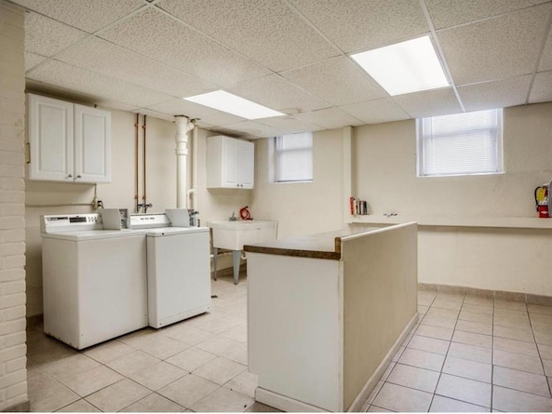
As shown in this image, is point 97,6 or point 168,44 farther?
point 168,44

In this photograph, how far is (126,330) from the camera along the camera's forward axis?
3.18m

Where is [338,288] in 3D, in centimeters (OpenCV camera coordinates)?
(33, 44, 176)

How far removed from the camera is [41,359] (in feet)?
8.89

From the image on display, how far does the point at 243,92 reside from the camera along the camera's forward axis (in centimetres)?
366

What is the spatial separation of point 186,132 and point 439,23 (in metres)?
3.46

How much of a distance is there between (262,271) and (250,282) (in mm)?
121

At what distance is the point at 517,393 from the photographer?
2173 millimetres

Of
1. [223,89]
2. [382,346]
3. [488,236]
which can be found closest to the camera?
[382,346]

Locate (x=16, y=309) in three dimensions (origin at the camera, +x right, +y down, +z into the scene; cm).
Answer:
(-159, 63, 202)

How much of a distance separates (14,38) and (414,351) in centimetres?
371

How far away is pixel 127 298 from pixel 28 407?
1.22m

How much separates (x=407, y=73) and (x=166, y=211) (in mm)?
3130

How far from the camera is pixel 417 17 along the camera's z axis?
219 cm

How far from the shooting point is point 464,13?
2.15m

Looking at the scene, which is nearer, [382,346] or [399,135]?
[382,346]

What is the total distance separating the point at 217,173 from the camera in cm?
544

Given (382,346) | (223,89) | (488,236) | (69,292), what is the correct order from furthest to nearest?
(488,236)
(223,89)
(69,292)
(382,346)

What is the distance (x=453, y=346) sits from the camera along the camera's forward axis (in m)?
2.91

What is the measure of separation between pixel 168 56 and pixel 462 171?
3976 mm

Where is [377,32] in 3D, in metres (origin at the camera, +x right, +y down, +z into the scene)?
(0.73, -1.26, 2.37)

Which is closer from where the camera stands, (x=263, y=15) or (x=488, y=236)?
(x=263, y=15)

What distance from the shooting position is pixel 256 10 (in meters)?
2.11
